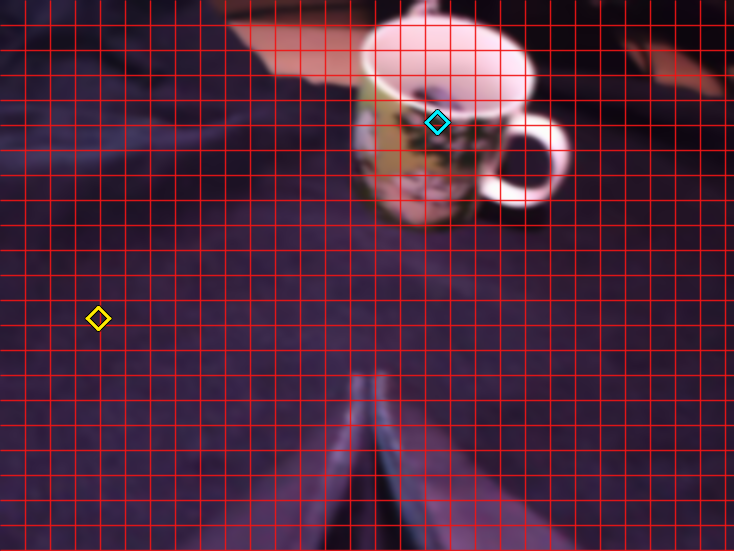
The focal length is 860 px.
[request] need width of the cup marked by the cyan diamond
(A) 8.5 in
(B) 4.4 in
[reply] B
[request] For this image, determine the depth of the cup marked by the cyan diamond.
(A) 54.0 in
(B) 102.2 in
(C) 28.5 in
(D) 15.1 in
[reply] D
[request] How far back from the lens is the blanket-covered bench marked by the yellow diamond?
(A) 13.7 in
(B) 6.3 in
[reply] A
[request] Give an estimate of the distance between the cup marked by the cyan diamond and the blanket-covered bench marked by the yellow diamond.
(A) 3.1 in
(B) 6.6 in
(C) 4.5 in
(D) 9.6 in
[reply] B
